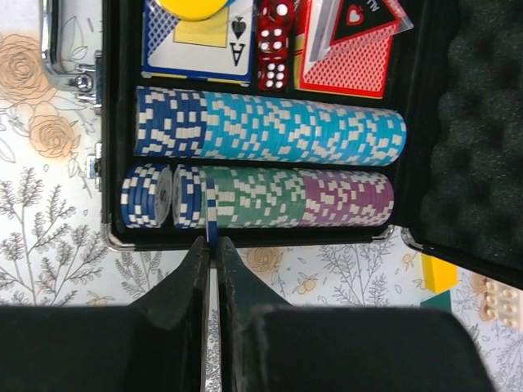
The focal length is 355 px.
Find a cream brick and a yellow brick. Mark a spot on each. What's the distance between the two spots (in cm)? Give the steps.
Cream brick: at (506, 303), depth ≈ 33.2 cm
Yellow brick: at (439, 274), depth ≈ 31.3 cm
Offset across the image ≈ 8.3 cm
Depth offset = 33.2 - 31.3 = 1.9 cm
Distance = √(offset across the image² + depth offset²) = √(8.3² + 1.9²) = 8.5 cm
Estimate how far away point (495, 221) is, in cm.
21.0
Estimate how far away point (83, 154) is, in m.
0.23
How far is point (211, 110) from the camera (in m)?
0.20
